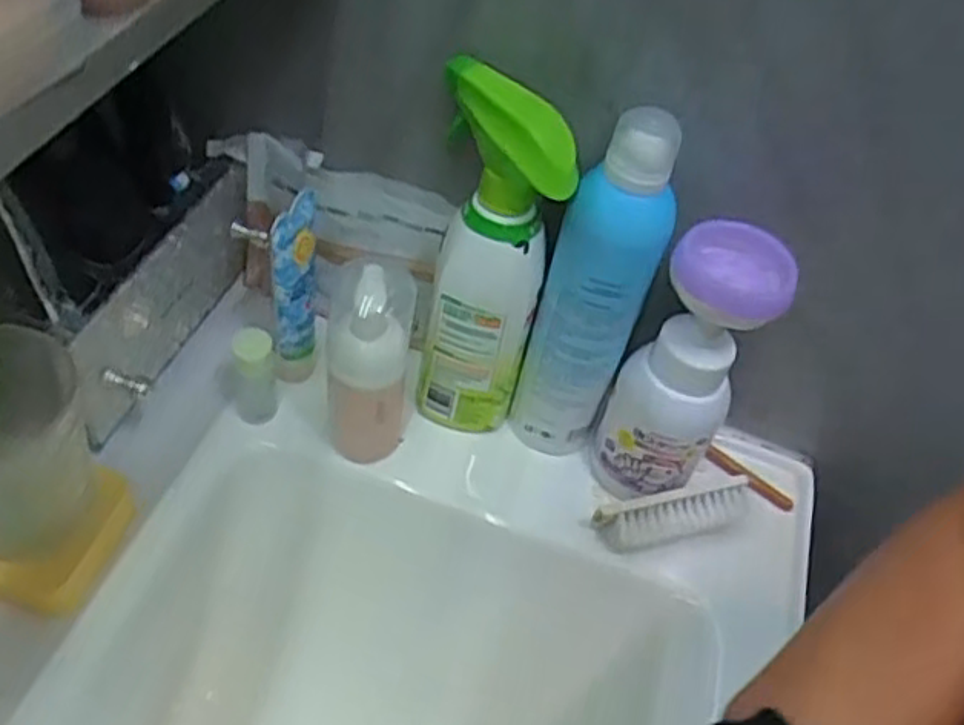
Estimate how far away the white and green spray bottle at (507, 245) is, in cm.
52.4
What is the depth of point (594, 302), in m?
0.483
